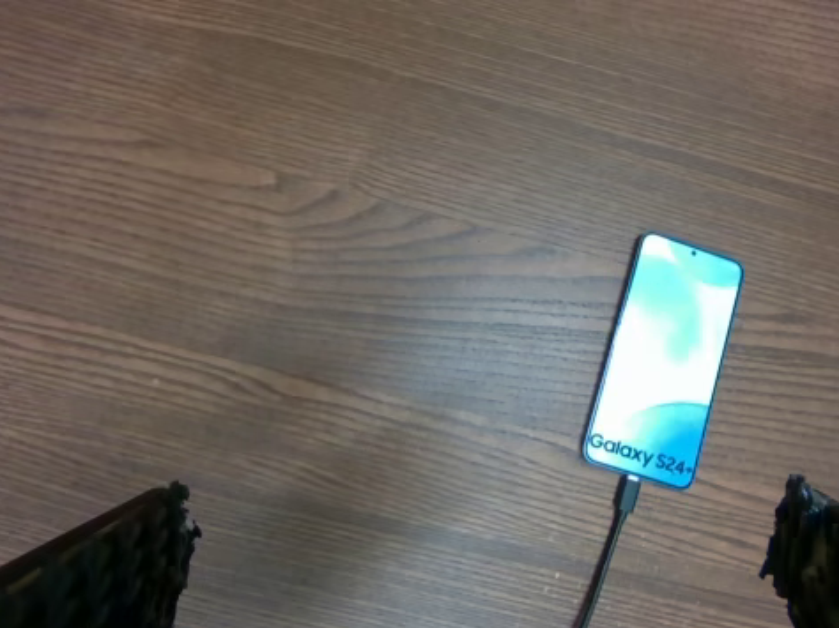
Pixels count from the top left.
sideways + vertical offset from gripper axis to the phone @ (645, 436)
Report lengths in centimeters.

11.6 cm right; 15.6 cm down

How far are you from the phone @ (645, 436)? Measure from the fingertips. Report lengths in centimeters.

roughly 29.8 cm

